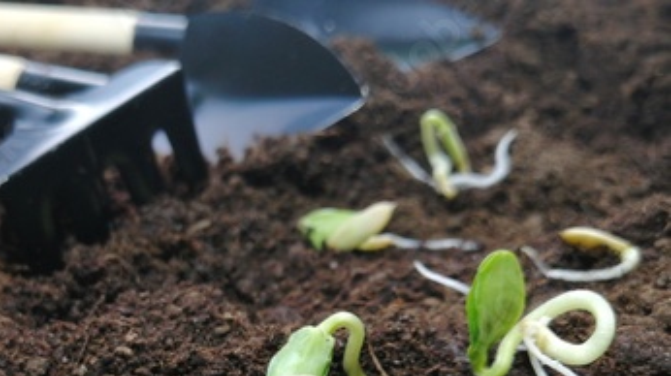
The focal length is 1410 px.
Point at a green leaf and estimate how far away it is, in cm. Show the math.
Position in the image: (493, 305)
Endpoints: (476, 371), (507, 250)
Apparent span = √((507 - 476)² + (371 - 250)²) = 125 px
True span ≈ 2.0 cm
Depth = focal length · true span / apparent span = 1410 · 2.0 / 125 = 22.6 cm
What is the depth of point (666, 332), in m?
0.237
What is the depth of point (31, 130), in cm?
28.1
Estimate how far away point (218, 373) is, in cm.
24.2
